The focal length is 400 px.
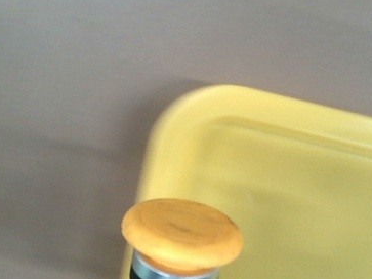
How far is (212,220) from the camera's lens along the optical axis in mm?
135

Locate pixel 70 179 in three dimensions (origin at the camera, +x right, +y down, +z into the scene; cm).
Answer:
(-6.7, 2.4, 22.9)

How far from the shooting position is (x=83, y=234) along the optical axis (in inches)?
9.33

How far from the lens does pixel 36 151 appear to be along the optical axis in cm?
22.7

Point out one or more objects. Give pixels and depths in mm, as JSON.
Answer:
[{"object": "yellow tray", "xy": [351, 225], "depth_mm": 227}]

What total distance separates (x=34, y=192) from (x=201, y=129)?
10.9 centimetres

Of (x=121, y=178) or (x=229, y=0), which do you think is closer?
(x=229, y=0)

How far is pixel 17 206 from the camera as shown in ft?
0.77

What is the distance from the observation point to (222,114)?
18.8 cm

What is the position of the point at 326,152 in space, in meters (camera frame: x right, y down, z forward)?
(0.077, 0.007, 0.218)

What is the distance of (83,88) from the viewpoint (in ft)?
0.71

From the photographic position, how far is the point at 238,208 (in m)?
0.23

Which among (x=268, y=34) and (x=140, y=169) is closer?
(x=268, y=34)

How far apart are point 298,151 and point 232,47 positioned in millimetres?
67

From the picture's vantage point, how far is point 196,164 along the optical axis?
8.65 inches

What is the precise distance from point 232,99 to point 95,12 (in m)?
0.09

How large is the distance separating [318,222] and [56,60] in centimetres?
17.2
